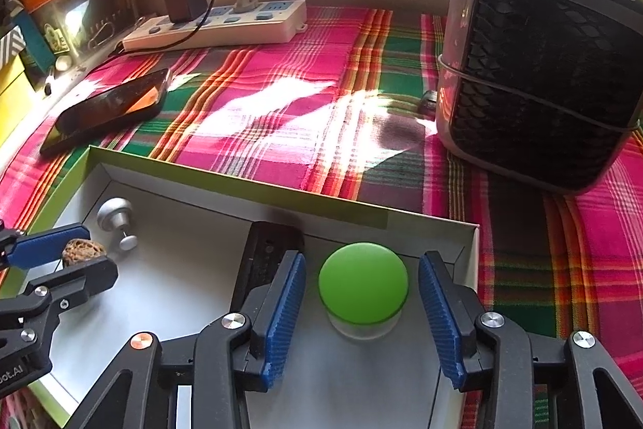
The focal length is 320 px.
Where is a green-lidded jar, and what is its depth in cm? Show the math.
Pixel: (363, 293)
Edge pixels: (318, 284), (408, 284)
Span in pixels = 408 - 318 = 90 px
Real span: about 3.3 cm
Distance from the camera = focal length * real span / span in pixels = 320 * 3.3 / 90 = 11.7 cm
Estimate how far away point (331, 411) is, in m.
0.10
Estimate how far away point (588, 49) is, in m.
0.11
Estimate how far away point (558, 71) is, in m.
0.12
